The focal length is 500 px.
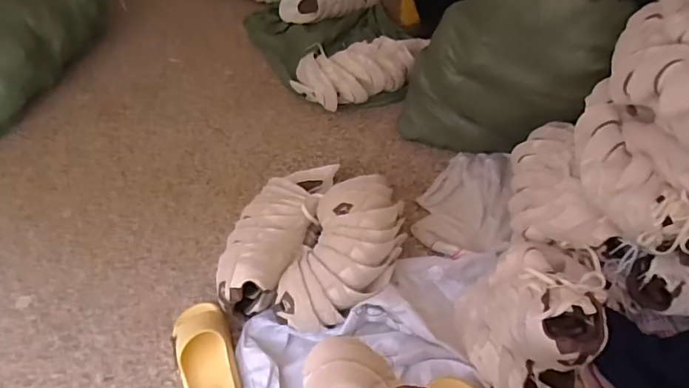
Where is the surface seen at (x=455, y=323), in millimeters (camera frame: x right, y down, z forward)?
(216, 252, 976)

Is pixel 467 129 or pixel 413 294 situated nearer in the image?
pixel 413 294

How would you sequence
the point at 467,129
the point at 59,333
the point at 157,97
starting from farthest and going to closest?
the point at 157,97 > the point at 467,129 > the point at 59,333

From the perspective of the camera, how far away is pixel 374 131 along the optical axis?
1.443 m

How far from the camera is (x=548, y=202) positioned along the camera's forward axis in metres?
0.968

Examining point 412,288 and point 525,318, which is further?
point 412,288

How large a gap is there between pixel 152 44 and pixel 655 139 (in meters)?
1.566

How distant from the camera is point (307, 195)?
1090 mm

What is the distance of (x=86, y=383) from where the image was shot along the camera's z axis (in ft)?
2.976

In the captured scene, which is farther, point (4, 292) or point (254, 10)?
point (254, 10)

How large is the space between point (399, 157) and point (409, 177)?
0.299ft

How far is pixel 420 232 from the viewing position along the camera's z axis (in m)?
1.158

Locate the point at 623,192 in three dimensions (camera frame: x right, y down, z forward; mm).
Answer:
(436, -3, 786)

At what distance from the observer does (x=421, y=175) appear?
1303mm

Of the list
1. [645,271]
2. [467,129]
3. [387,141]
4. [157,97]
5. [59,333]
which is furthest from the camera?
[157,97]

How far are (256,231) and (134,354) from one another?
32.2 centimetres

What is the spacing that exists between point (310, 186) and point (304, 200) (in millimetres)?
102

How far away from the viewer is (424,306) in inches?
39.82

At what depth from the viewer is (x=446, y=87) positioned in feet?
3.890

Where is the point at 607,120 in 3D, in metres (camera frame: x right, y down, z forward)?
(0.435, -0.122, 0.832)

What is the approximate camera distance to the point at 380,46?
1.477 m

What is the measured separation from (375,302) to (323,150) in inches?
22.21

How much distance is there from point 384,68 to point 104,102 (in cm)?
85.6
